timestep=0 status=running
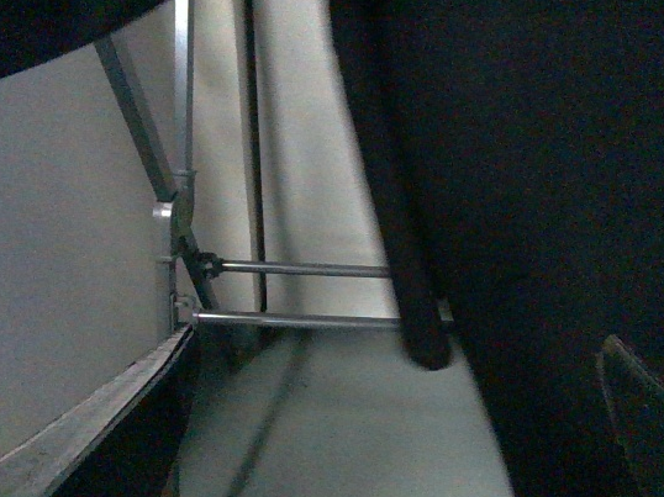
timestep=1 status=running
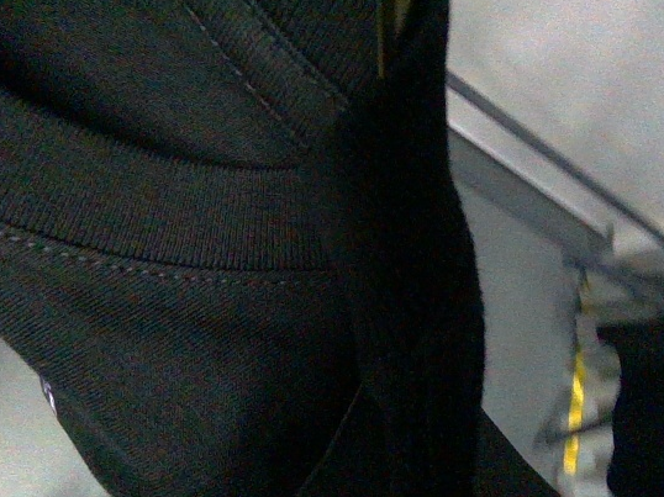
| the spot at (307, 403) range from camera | 9.5 cm. |
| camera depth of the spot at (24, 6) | 9.1 cm. |
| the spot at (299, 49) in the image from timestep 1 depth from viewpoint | 7.9 cm. |
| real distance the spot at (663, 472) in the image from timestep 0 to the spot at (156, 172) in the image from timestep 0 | 83.5 cm. |
